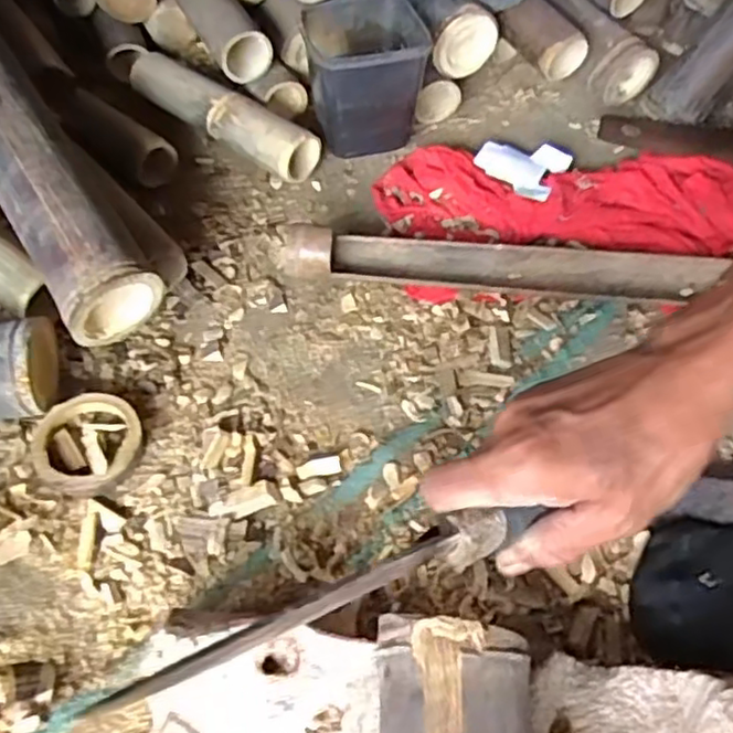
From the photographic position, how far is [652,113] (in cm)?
71.4

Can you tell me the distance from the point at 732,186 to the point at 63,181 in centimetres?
58.4

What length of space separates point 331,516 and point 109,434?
177mm

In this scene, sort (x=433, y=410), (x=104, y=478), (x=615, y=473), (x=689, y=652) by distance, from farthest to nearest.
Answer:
(x=433, y=410) → (x=104, y=478) → (x=689, y=652) → (x=615, y=473)

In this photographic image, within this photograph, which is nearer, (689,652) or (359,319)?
(689,652)

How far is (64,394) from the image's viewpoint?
0.565m

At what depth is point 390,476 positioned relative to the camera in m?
0.540

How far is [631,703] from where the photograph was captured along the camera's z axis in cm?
42.8

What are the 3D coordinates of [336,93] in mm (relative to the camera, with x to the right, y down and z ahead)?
(-29, -257, 666)

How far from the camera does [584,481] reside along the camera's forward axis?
349 millimetres

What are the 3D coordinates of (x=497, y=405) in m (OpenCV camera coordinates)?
(0.099, 0.028, 0.578)

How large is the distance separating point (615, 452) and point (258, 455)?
0.935 feet

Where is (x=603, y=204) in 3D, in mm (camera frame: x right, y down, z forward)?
(218, -151, 682)

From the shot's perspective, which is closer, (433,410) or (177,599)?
(177,599)

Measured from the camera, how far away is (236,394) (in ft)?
1.924

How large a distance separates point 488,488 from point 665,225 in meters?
0.418

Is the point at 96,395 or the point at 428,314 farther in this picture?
the point at 428,314

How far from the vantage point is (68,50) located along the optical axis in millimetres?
761

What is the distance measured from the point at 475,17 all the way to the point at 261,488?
0.504 m

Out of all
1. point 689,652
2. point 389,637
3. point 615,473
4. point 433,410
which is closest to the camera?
point 615,473

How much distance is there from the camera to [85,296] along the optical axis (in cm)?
50.2

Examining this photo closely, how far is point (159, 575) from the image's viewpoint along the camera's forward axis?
50.5 centimetres

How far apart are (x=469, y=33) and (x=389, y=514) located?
488 millimetres
